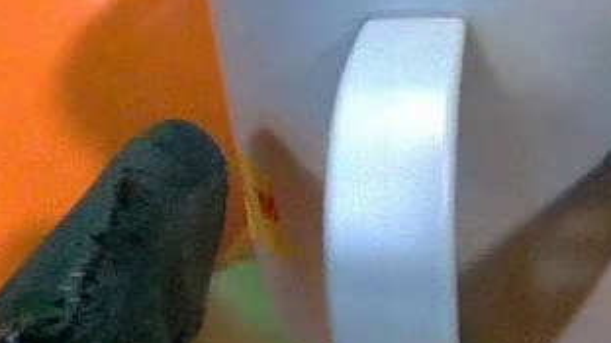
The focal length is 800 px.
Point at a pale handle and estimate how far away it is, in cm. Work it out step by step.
Position in the image: (392, 269)
Edge pixels: (323, 233), (454, 230)
Size in pixels = √((454 - 323)² + (233 - 230)²) = 131 px
Real size ≈ 1.3 cm
Depth = focal length × real size / size in pixels = 800 × 1.3 / 131 = 7.9 cm
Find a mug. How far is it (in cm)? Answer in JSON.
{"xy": [453, 14], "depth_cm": 9.9}
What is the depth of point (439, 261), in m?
0.077
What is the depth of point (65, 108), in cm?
16.4
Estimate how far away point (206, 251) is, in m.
0.095
